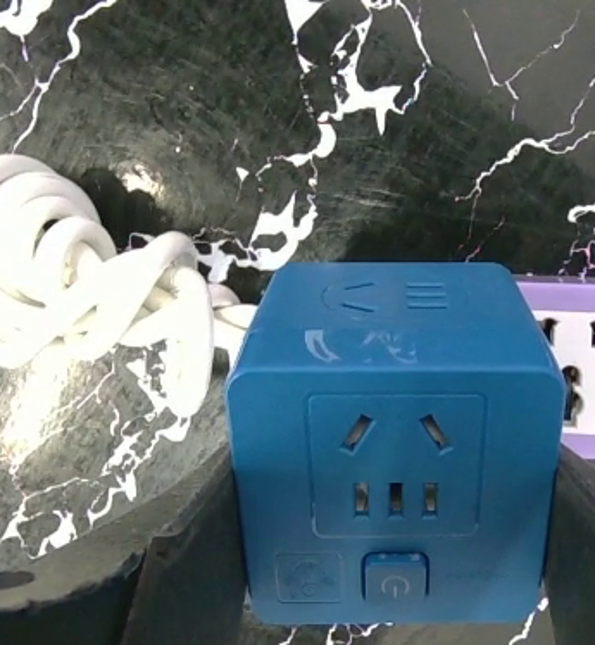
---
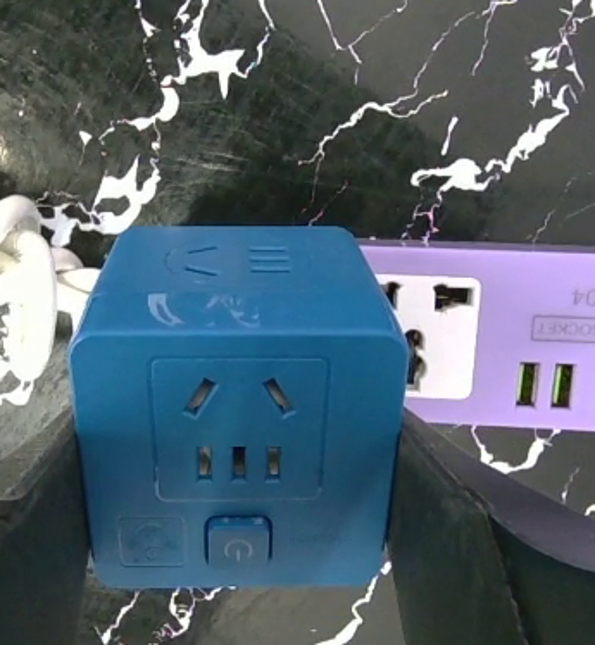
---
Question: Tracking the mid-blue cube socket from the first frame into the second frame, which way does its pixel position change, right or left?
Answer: left

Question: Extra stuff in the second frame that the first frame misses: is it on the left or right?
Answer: right

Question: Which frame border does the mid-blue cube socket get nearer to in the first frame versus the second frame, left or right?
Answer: right

